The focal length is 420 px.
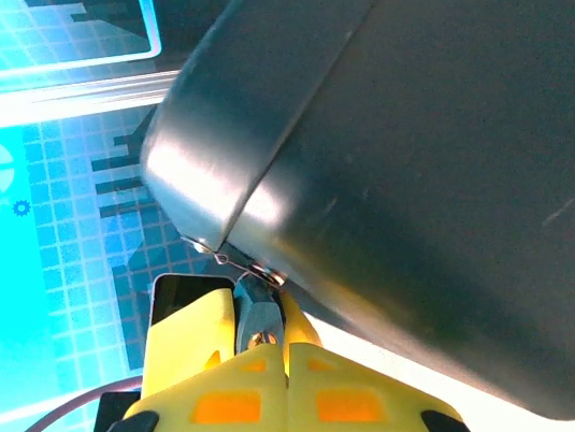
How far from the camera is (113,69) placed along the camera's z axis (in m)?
0.712

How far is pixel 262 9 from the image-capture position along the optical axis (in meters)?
0.066

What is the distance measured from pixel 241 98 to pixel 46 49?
27.69 inches

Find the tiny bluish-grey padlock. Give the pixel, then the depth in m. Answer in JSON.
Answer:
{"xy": [257, 312], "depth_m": 0.109}

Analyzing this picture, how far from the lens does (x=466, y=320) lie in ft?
0.232

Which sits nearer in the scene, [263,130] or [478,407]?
[263,130]

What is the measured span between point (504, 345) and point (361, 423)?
0.096ft

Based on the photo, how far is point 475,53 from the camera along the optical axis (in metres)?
0.064

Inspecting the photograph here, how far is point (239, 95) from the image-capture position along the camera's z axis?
2.58 inches

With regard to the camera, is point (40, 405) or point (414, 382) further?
point (40, 405)

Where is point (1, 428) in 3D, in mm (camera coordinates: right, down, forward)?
(-445, 331, 648)

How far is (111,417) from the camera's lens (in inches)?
6.41

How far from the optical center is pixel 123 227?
2.408 feet

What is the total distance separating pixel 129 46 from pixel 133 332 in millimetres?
471

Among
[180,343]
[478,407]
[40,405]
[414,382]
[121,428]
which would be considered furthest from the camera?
[40,405]

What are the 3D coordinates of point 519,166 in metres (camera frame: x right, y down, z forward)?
(0.037, -0.008, 0.067)

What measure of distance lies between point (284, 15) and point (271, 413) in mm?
62

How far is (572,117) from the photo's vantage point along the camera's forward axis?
6.6 cm
